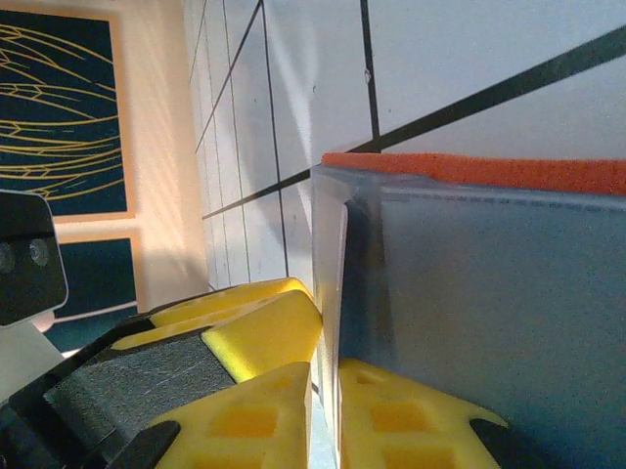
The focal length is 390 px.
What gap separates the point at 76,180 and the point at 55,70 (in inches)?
6.69

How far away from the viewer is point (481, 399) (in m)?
0.07

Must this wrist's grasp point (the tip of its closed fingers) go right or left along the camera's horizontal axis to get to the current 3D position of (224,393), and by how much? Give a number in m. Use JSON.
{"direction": "left", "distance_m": 0.019}

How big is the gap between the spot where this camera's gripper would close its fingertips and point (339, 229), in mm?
38

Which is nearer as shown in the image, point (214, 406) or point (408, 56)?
point (214, 406)

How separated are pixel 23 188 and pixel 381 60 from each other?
0.65 meters

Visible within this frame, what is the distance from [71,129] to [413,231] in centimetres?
67.3

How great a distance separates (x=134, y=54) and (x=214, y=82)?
36.2 cm

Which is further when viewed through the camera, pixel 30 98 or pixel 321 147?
pixel 30 98

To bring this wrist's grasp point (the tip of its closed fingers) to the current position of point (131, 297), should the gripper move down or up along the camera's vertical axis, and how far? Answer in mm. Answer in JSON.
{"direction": "down", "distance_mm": 62}

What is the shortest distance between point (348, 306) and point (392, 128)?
5.0 cm

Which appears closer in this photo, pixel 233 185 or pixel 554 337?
pixel 554 337

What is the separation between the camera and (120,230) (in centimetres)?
62.1

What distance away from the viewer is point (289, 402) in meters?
0.07

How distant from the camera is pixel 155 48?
2.099 ft

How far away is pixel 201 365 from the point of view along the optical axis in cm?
10.2

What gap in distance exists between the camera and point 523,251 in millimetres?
58

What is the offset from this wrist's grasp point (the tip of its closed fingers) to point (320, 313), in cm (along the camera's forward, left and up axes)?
(4.2, -0.1, 0.8)

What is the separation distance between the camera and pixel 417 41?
3.62 inches

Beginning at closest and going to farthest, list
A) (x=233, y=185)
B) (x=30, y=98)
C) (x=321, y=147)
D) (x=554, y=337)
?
(x=554, y=337) → (x=321, y=147) → (x=233, y=185) → (x=30, y=98)

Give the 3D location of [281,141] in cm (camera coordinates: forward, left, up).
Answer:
(19.5, 1.6, 4.9)

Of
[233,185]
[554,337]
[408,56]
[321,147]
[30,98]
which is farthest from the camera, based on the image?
[30,98]

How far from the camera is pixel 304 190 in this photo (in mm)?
172

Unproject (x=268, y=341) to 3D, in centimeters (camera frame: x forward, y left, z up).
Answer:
(11.2, 1.3, -3.0)

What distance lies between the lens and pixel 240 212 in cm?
31.3

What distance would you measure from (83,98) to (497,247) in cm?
70.4

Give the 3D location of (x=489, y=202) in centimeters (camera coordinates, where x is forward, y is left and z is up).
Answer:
(6.2, -2.9, 0.6)
